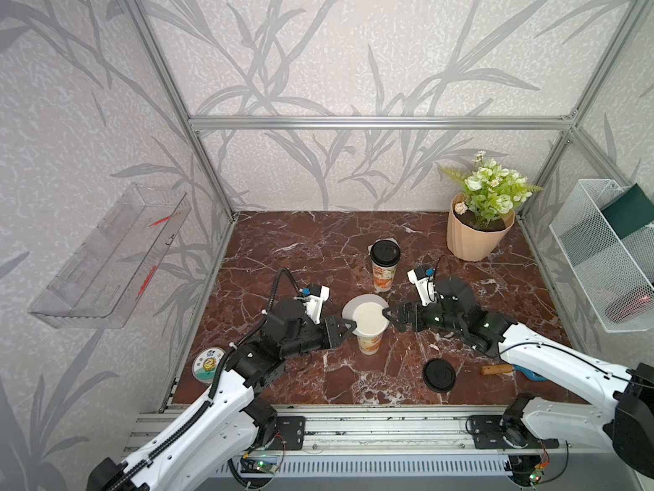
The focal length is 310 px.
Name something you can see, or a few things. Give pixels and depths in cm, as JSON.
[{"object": "near printed paper cup", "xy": [384, 276], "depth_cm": 91.9}, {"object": "left black cup lid", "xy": [383, 253], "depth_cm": 88.1}, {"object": "pink ribbed flower pot", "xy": [469, 238], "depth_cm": 97.2}, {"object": "dark green card", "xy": [626, 214], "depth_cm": 73.3}, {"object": "white wire mesh basket", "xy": [641, 275], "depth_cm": 61.0}, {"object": "green white artificial flowers", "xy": [491, 191], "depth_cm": 85.5}]
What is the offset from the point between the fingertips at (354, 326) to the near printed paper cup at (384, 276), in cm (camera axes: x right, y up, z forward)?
8.4, 10.0, 17.5
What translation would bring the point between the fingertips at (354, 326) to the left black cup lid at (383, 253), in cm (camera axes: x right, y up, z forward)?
8.0, 17.1, 13.7
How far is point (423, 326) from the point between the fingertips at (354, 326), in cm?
16.4
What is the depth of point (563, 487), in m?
0.694
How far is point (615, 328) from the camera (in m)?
0.707
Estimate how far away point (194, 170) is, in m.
1.035
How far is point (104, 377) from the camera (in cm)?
68.4
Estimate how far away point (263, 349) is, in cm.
60.0
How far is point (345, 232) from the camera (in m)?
1.174
